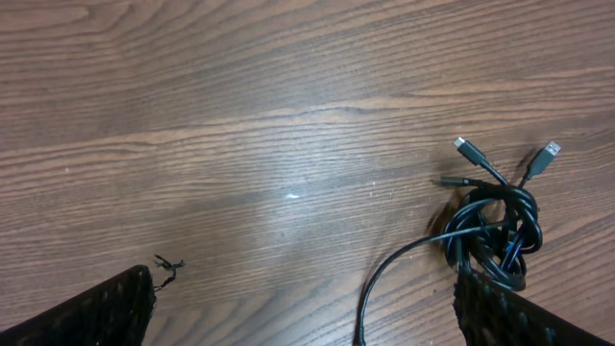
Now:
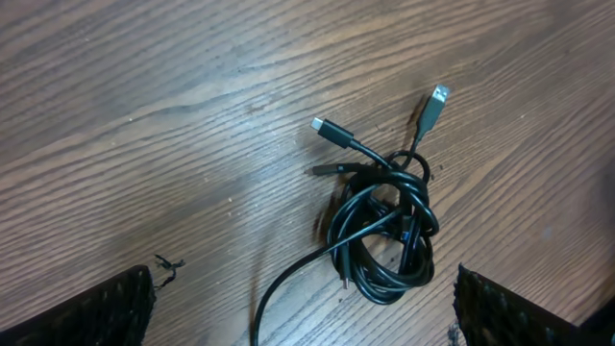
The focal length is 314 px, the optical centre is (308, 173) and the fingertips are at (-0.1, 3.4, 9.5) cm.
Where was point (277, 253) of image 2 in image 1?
[396, 234]
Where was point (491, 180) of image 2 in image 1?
[582, 234]
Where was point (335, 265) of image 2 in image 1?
[447, 253]
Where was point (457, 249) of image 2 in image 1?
[541, 284]
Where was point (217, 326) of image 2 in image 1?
[338, 276]
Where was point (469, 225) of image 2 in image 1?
[555, 267]
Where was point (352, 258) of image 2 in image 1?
[463, 249]
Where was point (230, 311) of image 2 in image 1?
[350, 268]
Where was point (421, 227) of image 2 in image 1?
[523, 242]
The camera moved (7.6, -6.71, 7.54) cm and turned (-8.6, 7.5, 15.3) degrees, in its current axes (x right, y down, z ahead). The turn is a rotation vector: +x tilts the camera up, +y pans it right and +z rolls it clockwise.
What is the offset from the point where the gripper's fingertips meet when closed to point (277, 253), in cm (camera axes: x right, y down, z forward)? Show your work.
In image 1: (396, 234)
Lens distortion: small
Without the rotation = (396, 234) rotated by (8.6, -7.5, -15.3) degrees = (359, 167)
Disparity in y = 167 - 253 = -86 px
Pixels from centre = 167 - 173 = -6 px
Depth = (focal length · move down - pixels from centre · move ahead) / disparity = (314 · (-6.71) - (-6) · 7.54) / (-86) = (-2106.94 - (-45.24)) / (-86) = -2061.7 / (-86) = 24.0 cm
Right of the camera = (x - centre x) · depth / focal length = (277 - 308) · 24.0 / 314 = -2.4 cm
Down from the camera = (y - centre y) · depth / focal length = (253 - 173) · 24.0 / 314 = 6.1 cm
From the fingertips = (right, down, depth) - fingertips = (-2.4, 6.1, 24.0) - (-0.1, 3.4, 9.5) = (-2.3, 2.7, 14.5) cm
Is that point where the fingertips would close? no
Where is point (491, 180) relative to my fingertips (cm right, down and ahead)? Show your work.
In image 1: (582, 234)
Lens distortion: small
Without the rotation = (582, 234) rotated by (8.6, -7.5, -15.3) degrees = (516, 121)
Disparity in y = 121 - 180 = -59 px
Pixels from centre = 121 - 173 = -52 px
Depth = (focal length · move down - pixels from centre · move ahead) / disparity = (314 · (-6.71) - (-52) · 7.54) / (-59) = (-2106.94 - (-392.08)) / (-59) = -1714.86 / (-59) = 29.1 cm
Right of the camera ≈ 17.1 cm
Down from the camera ≈ 0.6 cm
From the fingertips = (right, down, depth) - fingertips = (17.1, 0.6, 29.1) - (-0.1, 3.4, 9.5) = (17.2, -2.8, 19.6) cm
Is that point where the fingertips would close? no
